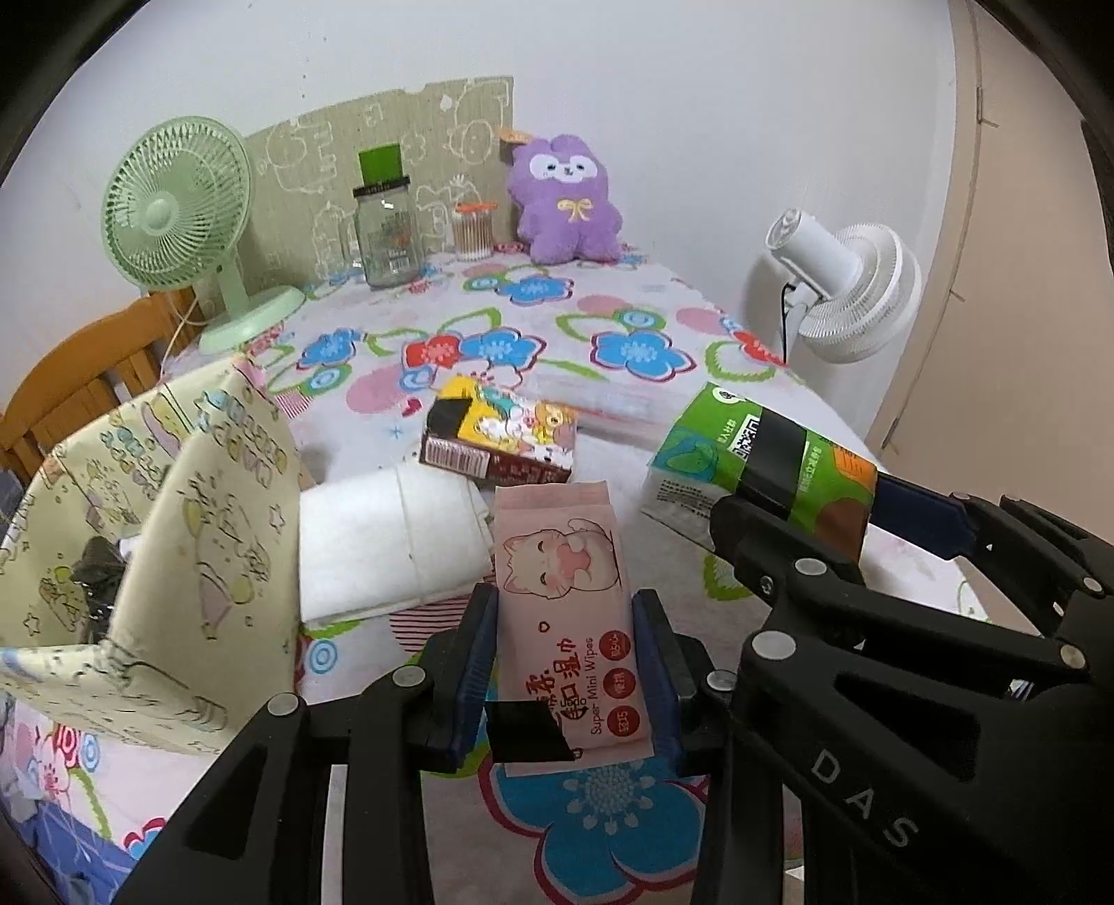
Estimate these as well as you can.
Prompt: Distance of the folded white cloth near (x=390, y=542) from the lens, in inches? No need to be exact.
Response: 7 in.

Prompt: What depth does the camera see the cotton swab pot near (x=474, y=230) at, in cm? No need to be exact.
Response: 49 cm.

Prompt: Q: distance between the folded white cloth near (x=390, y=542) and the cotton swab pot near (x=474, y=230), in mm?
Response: 488 mm.

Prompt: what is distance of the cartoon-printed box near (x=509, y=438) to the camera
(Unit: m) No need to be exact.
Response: 0.20 m.

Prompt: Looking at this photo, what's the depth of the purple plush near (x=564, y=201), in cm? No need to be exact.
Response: 45 cm.

